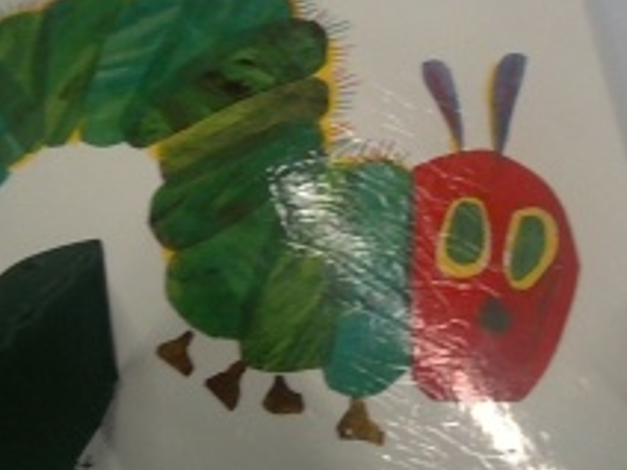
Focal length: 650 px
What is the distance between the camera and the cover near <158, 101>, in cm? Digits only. 11.6
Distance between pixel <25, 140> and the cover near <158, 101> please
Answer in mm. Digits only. 24
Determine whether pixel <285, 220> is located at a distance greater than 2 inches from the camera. Yes
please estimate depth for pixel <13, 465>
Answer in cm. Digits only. 6.7
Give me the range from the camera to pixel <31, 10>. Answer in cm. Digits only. 13.9
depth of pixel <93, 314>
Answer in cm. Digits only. 8.3
